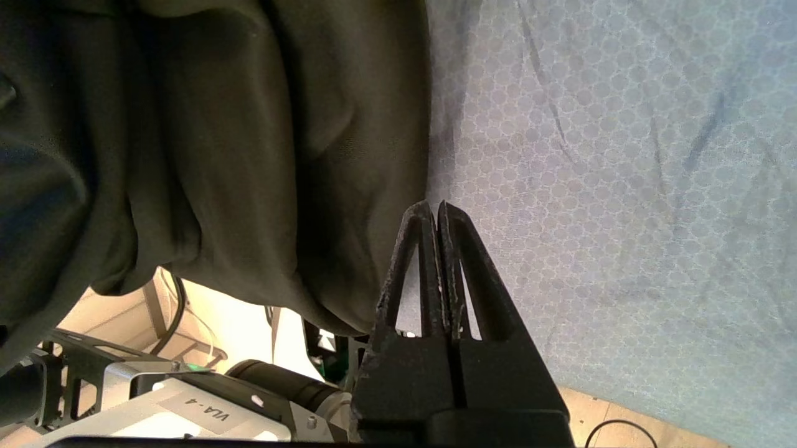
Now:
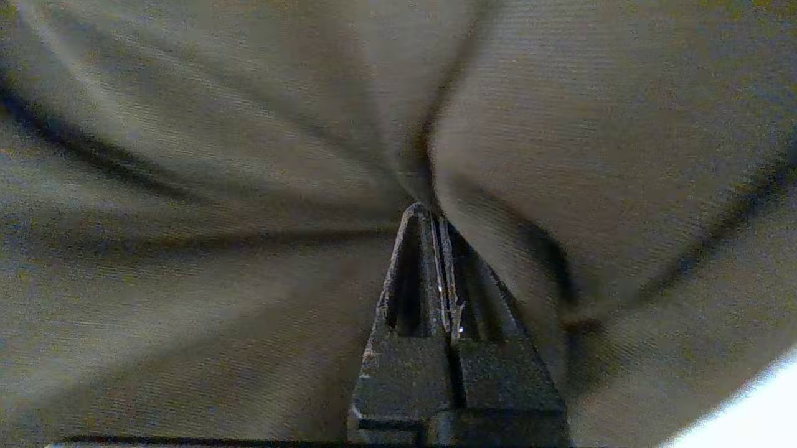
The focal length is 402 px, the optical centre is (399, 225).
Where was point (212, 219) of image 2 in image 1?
[224, 184]
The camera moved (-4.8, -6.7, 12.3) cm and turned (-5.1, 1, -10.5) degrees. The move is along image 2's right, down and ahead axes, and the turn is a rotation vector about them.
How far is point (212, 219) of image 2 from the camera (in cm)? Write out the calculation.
Same point in image 1: (224, 184)
Lens distortion: small
With the camera's turn undone = (224, 184) rotated by (5.1, -1, 10.5) degrees = (227, 114)
Shift in y = 114 − 219 = -105 px
Pixels from centre = 114 − 225 = -111 px
Depth = (focal length × move down − pixels from centre × move ahead) ÷ shift = (402 × (-6.7) − (-111) × 12.3) ÷ (-105) = (-2693.4 − (-1365.3)) ÷ (-105) = -1328.1 ÷ (-105) = 12.6 cm
